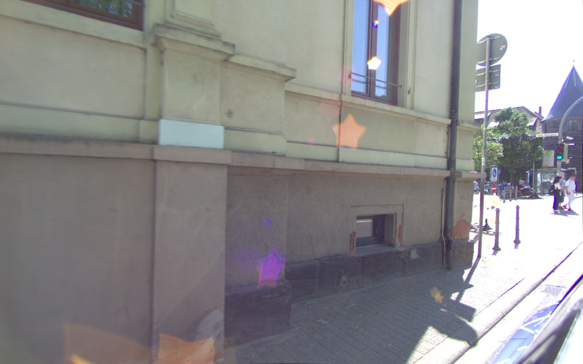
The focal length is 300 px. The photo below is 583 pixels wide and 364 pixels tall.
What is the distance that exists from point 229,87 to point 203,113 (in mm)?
384

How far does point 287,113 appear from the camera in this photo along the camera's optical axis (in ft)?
11.2

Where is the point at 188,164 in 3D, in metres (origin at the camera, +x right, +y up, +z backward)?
(-0.72, 0.10, -2.21)

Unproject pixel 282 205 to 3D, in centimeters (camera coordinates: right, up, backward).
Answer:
(-5, -29, -329)

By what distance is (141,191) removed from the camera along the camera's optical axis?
6.77 ft

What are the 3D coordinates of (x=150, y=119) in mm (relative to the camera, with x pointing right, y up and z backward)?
(-1003, 418, -2197)

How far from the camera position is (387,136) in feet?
13.7

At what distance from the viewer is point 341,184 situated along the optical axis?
3744 millimetres

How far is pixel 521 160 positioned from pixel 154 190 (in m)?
29.5

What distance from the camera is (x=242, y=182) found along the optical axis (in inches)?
103

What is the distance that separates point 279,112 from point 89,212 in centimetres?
172

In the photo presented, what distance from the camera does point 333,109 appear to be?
3724 millimetres

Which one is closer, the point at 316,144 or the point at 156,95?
the point at 156,95

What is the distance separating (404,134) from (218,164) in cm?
307

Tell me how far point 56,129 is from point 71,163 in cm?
28

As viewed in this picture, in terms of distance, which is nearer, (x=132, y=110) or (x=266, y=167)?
(x=132, y=110)

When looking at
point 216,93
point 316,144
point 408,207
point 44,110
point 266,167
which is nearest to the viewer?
point 44,110

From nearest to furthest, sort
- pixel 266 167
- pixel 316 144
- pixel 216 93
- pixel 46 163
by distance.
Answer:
pixel 46 163 → pixel 216 93 → pixel 266 167 → pixel 316 144

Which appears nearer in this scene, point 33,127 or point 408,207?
point 33,127

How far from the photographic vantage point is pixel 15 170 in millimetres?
1717

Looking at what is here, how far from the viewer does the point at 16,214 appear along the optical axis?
1.71 m

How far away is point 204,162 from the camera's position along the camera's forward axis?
2283 mm

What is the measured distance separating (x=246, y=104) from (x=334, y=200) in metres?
1.64
